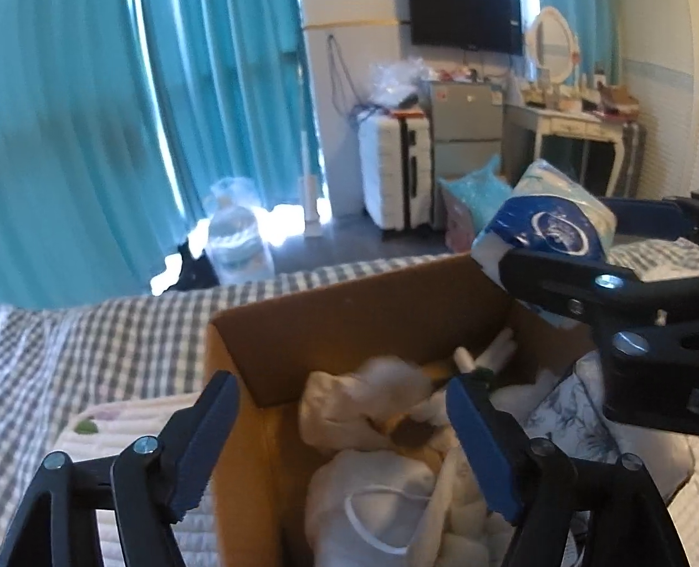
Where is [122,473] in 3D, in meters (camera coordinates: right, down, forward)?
(-0.049, 0.042, 0.054)

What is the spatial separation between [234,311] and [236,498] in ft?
0.309

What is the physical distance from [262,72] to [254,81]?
0.065 meters

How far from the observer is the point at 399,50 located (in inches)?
60.99

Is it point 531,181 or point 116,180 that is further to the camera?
point 116,180

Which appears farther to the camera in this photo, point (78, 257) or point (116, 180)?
point (116, 180)

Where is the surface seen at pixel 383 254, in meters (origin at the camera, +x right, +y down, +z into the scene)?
(0.172, -0.143, 1.708)

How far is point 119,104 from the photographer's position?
3.902ft

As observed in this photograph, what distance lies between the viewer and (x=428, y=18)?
1392 mm

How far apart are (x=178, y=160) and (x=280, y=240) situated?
79.6 cm

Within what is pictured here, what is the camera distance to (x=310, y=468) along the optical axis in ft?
0.687

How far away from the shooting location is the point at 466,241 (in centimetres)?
143.6

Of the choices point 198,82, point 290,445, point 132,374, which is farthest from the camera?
point 198,82

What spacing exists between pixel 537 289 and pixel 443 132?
5.311ft

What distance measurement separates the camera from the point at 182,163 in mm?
1769

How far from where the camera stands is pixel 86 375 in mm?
271

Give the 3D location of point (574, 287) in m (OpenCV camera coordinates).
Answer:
(0.065, 0.001, 0.083)

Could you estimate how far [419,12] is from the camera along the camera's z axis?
1368mm

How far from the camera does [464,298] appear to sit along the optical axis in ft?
0.718

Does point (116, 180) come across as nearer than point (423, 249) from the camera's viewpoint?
Yes

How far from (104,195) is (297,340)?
4.601 feet

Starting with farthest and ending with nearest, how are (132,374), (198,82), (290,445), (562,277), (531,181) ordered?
(198,82) > (132,374) > (290,445) > (531,181) > (562,277)

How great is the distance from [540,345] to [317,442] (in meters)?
0.172
